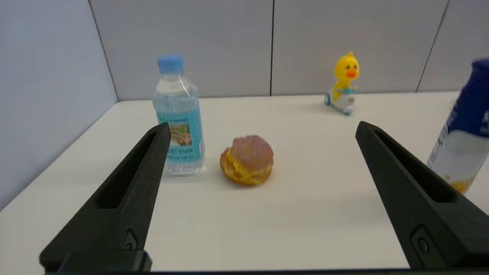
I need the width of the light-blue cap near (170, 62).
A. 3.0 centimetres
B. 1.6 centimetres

A

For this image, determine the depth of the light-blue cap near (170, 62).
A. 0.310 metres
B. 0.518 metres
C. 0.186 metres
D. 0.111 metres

A

